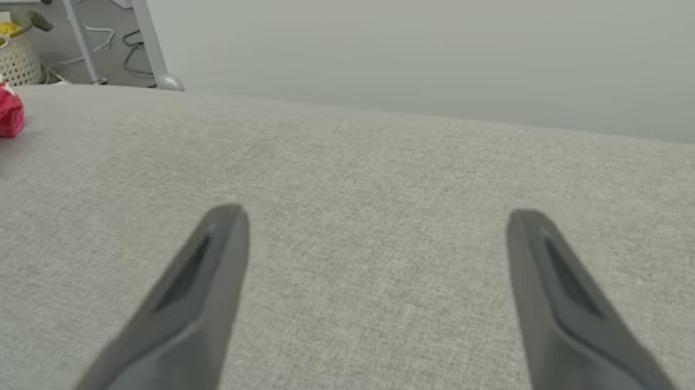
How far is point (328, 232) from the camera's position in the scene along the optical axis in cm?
31.4

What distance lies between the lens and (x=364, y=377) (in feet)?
0.786

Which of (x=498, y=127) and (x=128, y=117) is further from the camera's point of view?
(x=128, y=117)

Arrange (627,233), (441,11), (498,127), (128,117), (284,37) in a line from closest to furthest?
(627,233) < (498,127) < (128,117) < (441,11) < (284,37)

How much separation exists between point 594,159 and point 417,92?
0.322 metres

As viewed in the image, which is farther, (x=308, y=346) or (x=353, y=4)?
(x=353, y=4)

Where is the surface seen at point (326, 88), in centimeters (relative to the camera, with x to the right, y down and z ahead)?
(-2.3, -11.5, 71.0)

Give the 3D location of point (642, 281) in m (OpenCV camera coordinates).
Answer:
(0.117, 0.035, 0.261)

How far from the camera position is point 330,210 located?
0.328 m

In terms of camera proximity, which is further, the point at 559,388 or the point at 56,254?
the point at 56,254

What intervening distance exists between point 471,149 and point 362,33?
31.3 centimetres

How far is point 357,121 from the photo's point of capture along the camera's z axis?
422 millimetres

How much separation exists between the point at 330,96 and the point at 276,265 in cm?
43.7

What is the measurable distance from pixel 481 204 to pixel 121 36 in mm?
1594

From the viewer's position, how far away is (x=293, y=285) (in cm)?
28.5

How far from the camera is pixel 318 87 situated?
71.3cm

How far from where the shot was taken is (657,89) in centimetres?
53.3

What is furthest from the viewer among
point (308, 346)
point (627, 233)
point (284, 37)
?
point (284, 37)

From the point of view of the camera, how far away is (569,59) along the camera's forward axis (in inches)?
21.86

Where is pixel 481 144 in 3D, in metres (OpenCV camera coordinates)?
(0.077, -0.029, 0.375)

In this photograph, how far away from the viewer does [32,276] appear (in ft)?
1.039

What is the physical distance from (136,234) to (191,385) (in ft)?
0.863

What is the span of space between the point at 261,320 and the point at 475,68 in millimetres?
407
